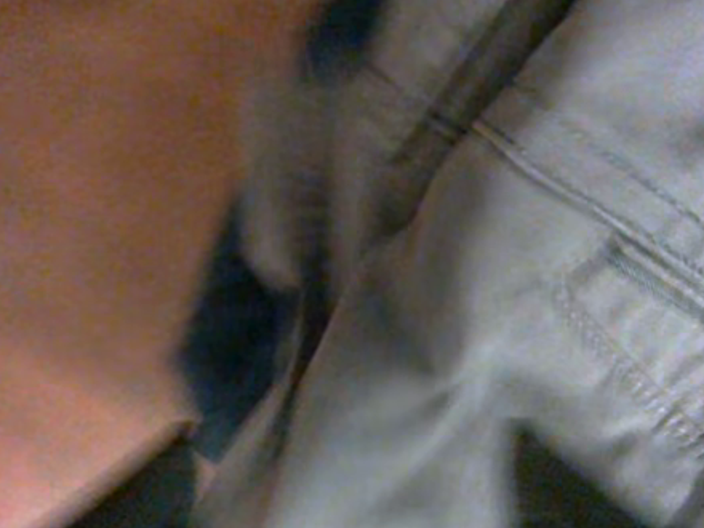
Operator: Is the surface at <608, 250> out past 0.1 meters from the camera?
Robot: Yes.
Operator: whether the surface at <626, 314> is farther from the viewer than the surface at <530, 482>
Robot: Yes.
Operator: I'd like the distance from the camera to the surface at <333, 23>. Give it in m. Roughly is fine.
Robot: 0.21
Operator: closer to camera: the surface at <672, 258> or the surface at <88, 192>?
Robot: surface at <672, 258>
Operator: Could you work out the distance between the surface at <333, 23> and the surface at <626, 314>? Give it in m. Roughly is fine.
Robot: 0.16
